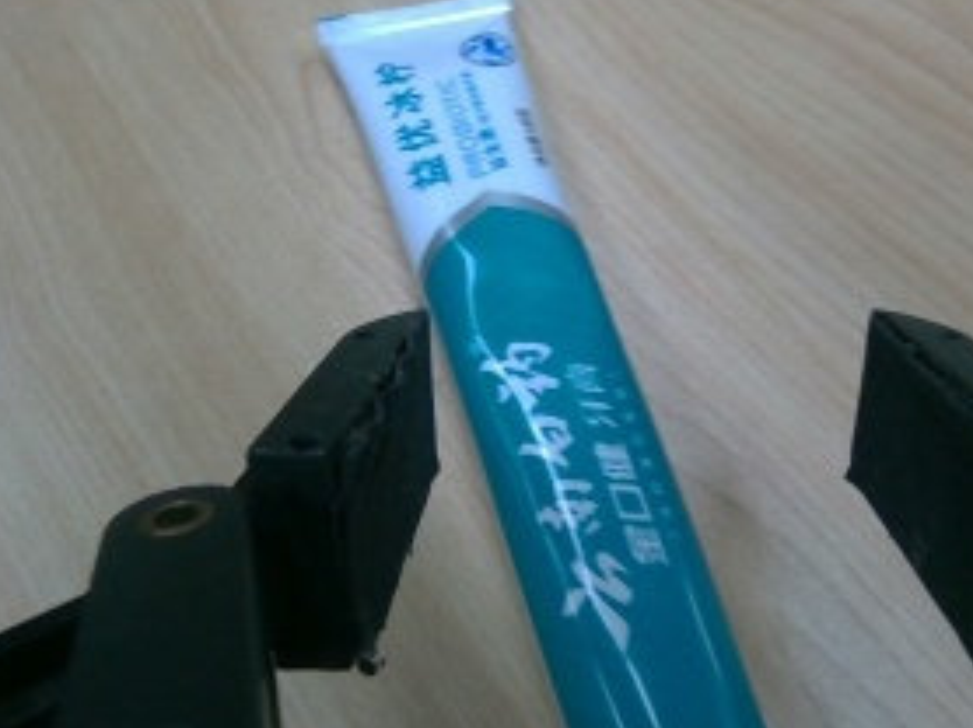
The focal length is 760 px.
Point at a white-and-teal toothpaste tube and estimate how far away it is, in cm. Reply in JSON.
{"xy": [603, 540], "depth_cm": 12.3}
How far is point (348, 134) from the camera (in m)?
0.179
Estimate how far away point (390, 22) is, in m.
0.178
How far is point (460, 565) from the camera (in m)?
0.144
